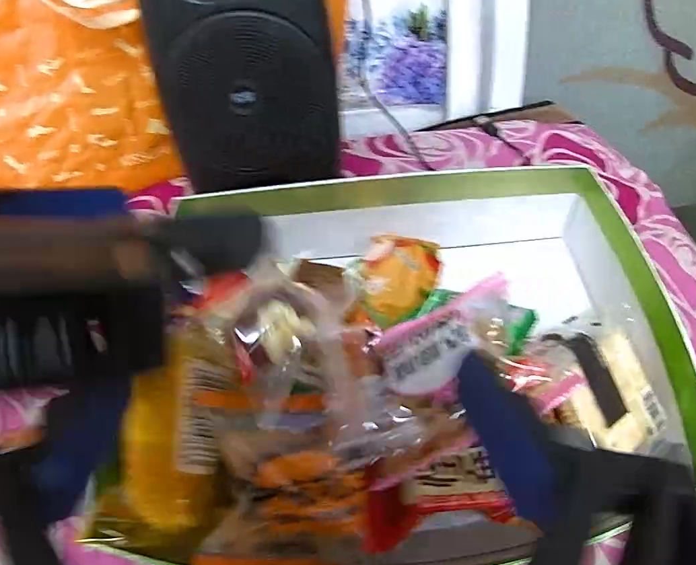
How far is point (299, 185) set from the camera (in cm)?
23.9

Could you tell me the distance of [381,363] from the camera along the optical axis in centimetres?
15.7

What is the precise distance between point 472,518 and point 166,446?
147 mm

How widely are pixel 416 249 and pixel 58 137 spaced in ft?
1.087

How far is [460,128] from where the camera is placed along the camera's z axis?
1.312ft

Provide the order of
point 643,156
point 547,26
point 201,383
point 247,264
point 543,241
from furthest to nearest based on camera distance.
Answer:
1. point 643,156
2. point 547,26
3. point 543,241
4. point 201,383
5. point 247,264

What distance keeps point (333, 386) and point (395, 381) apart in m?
0.023

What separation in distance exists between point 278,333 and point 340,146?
0.182 m

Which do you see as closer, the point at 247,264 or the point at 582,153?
the point at 247,264

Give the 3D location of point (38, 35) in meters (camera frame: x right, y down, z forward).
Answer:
(-0.262, -0.209, 0.232)

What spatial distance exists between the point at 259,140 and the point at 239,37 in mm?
73

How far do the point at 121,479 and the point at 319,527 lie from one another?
8.3 centimetres

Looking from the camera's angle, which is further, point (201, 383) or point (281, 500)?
point (201, 383)

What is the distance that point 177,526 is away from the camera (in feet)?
0.421

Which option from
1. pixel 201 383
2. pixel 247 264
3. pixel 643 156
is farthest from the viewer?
pixel 643 156

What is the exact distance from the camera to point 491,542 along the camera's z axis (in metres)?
0.166

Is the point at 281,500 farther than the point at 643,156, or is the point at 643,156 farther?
the point at 643,156

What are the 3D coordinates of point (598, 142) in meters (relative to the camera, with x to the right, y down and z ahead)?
(0.274, -0.139, 0.367)

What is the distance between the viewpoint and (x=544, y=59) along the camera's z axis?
14.47 inches

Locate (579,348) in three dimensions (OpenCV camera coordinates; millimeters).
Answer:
(109, 33, 170)

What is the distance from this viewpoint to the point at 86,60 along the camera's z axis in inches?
10.53

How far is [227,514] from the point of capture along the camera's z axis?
0.420 ft

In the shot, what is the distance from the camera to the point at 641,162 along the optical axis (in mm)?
479
